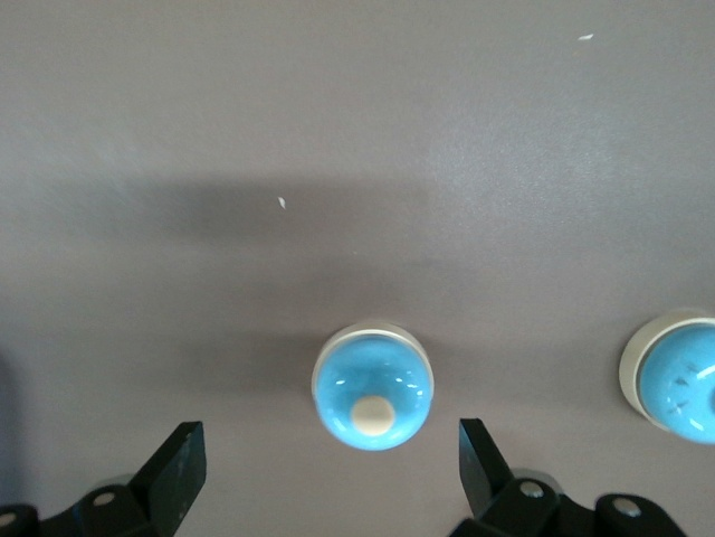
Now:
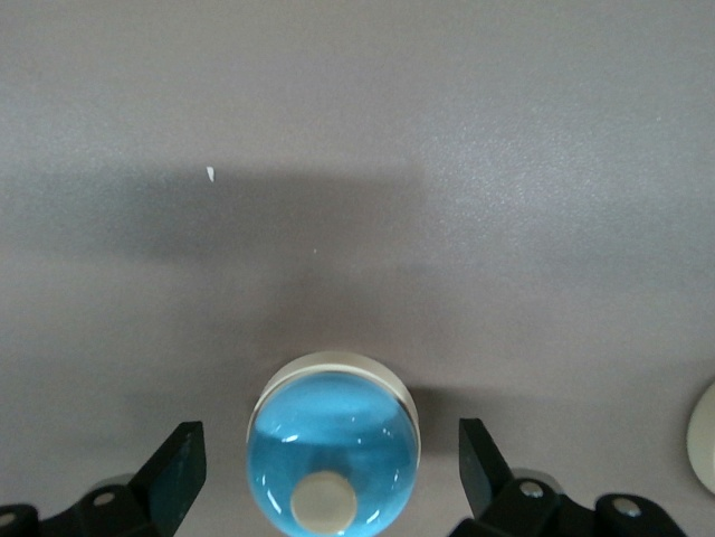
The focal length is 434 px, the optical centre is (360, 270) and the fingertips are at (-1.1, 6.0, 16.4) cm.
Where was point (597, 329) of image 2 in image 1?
[553, 299]
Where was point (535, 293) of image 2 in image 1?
[508, 276]
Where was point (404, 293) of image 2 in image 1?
[418, 279]
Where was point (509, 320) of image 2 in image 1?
[492, 295]
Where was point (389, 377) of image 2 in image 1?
[408, 337]
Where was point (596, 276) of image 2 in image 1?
[550, 263]
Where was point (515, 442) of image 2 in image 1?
[499, 381]
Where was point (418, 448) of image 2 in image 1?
[430, 383]
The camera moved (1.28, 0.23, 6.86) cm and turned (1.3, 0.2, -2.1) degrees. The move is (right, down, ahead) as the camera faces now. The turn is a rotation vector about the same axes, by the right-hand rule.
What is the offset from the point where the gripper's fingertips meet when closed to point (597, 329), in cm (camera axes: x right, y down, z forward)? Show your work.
In image 1: (553, 299)
Lens distortion: small
With the camera's turn undone = (553, 299) rotated by (-1.3, -0.2, 2.1) degrees = (550, 316)
Disparity in x = 550 − 597 = -47 px
Pixels from centre = 550 − 360 = 190 px
Depth = (focal length × move right − pixels from centre × move ahead) ÷ disparity = (434 × 1.28 − 190 × 6.86) ÷ (-47) = (555.52 − 1303.4) ÷ (-47) = -747.88 ÷ (-47) = 15.9 cm
Right of the camera = (x − centre x) × depth ÷ focal length = (597 − 360) × 15.9 ÷ 434 = 8.7 cm
Down from the camera = (y − centre y) × depth ÷ focal length = (329 − 270) × 15.9 ÷ 434 = 2.2 cm
Offset = (right, down, depth) − fingertips = (8.7, 2.2, 15.9) − (-1.1, 6.0, 16.4) = (9.8, -3.8, -0.5) cm
Between the fingers? no
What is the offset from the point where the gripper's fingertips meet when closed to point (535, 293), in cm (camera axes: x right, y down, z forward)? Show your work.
In image 1: (508, 276)
Lens distortion: small
With the camera's turn undone = (508, 276) rotated by (-1.3, -0.2, 2.1) degrees = (506, 291)
Disparity in x = 506 − 535 = -29 px
Pixels from centre = 506 − 360 = 146 px
Depth = (focal length × move right − pixels from centre × move ahead) ÷ disparity = (434 × 1.28 − 146 × 6.86) ÷ (-29) = (555.52 − 1001.56) ÷ (-29) = -446.04 ÷ (-29) = 15.4 cm
Right of the camera = (x − centre x) × depth ÷ focal length = (535 − 360) × 15.4 ÷ 434 = 6.2 cm
Down from the camera = (y − centre y) × depth ÷ focal length = (293 − 270) × 15.4 ÷ 434 = 0.8 cm
Offset = (right, down, depth) − fingertips = (6.2, 0.8, 15.4) − (-1.1, 6.0, 16.4) = (7.3, -5.2, -1.0) cm
Between the fingers? no
